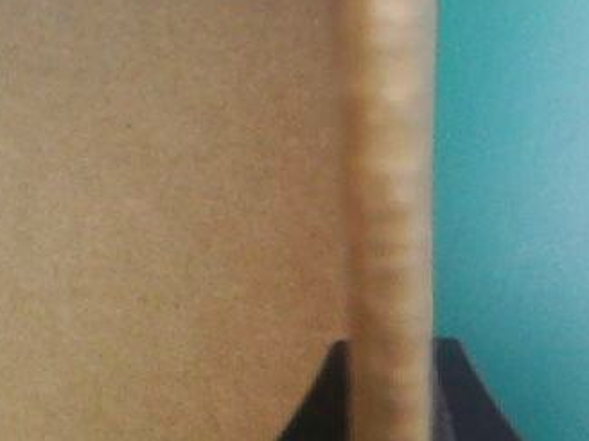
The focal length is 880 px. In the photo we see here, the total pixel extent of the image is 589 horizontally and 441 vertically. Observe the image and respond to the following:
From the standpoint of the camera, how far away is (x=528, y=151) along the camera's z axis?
14.51 inches

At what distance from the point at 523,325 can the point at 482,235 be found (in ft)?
0.14

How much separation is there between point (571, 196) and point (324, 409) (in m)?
0.28

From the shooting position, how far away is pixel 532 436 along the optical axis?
336 mm

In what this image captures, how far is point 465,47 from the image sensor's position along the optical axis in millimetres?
394

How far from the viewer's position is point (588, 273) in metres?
0.34

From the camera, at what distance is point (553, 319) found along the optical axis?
34.5 cm

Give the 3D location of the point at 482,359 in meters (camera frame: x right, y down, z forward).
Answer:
(0.075, 0.056, 0.351)

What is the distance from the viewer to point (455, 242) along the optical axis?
0.37m

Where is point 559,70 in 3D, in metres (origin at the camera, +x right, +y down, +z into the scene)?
(0.115, -0.065, 0.374)

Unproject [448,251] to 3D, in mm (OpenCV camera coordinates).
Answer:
(65, 13, 370)

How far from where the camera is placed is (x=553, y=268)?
35.1 cm

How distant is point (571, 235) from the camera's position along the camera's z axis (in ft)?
1.15

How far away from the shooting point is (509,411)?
0.34m
